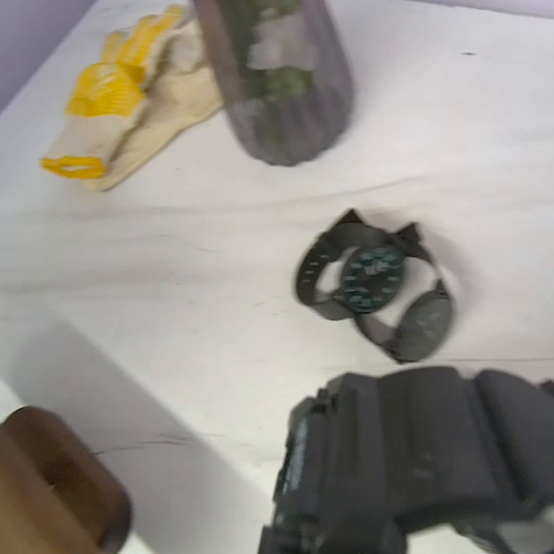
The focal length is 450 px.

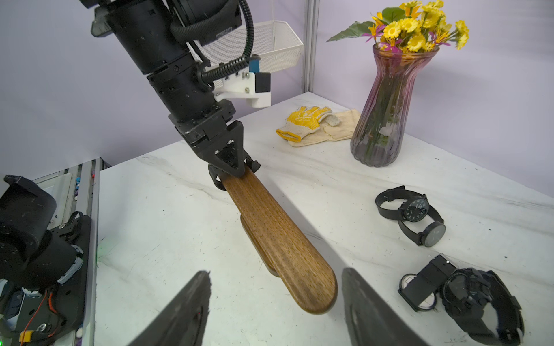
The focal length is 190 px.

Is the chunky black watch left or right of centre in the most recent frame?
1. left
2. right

2

